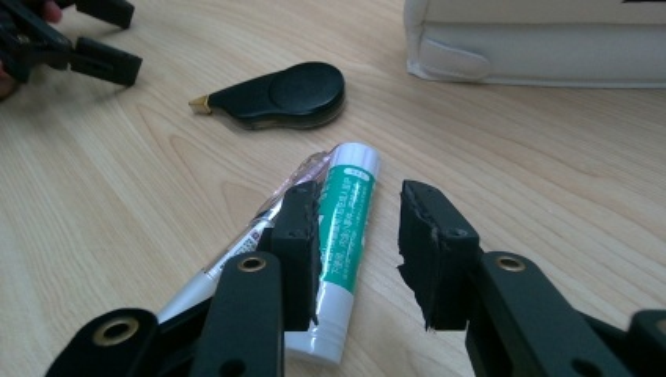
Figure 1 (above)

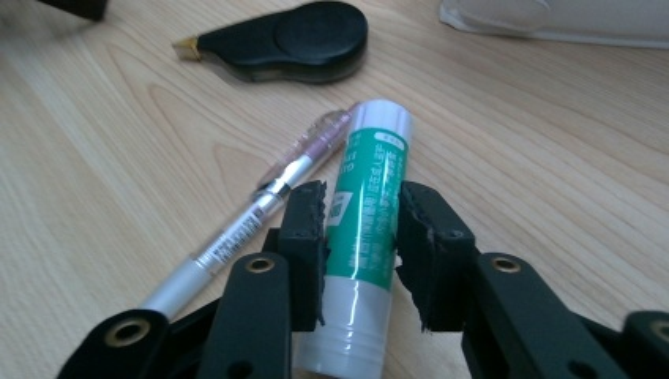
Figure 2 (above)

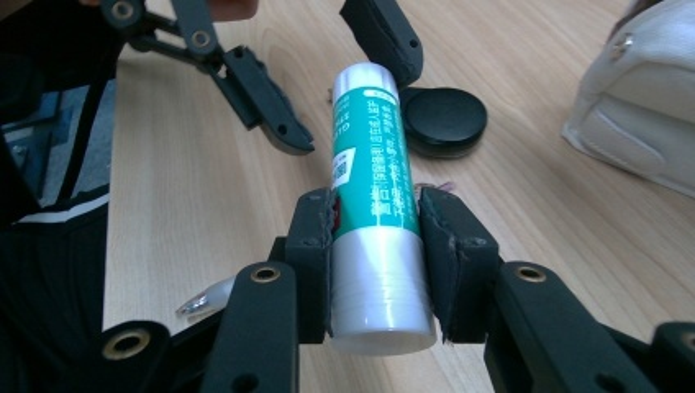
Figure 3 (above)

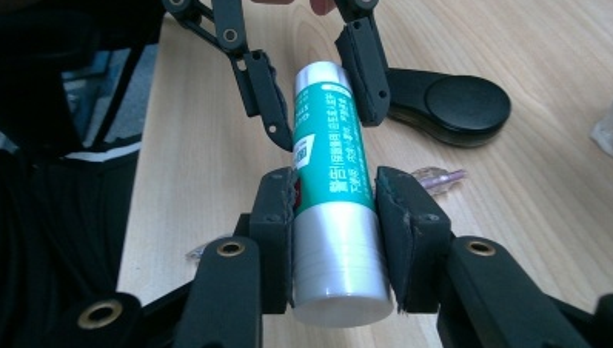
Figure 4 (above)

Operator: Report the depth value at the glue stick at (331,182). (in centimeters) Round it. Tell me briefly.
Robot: About 8 centimetres.
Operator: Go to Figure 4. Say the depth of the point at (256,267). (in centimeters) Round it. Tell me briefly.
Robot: The point at (256,267) sits about 6 centimetres away.
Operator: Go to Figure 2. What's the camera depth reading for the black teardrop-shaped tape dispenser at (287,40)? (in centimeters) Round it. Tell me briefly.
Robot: Its depth is about 17 centimetres.
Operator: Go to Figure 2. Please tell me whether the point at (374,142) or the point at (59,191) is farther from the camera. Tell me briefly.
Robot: The farther one is the point at (59,191).
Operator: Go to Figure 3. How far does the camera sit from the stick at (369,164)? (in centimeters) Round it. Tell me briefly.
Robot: Approximately 9 centimetres.
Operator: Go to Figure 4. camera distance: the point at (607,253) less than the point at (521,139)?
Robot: Yes.
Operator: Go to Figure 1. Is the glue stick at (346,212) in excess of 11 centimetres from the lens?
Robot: Yes.
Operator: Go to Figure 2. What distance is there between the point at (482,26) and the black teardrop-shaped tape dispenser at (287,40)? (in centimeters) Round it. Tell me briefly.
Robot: I'd say 10 centimetres.
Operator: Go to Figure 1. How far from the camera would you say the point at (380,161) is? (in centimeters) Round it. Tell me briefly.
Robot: Around 19 centimetres.
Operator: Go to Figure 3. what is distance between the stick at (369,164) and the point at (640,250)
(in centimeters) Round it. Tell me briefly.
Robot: Straight line: 16 centimetres.
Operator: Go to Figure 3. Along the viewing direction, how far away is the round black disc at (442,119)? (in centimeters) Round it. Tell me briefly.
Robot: Depth: 21 centimetres.
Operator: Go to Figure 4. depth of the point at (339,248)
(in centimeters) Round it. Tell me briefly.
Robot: Approximately 7 centimetres.
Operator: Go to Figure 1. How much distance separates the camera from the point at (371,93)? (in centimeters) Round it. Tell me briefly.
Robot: The point at (371,93) sits about 22 centimetres away.
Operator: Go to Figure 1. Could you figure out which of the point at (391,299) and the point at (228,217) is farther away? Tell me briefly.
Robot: The point at (228,217) is further.
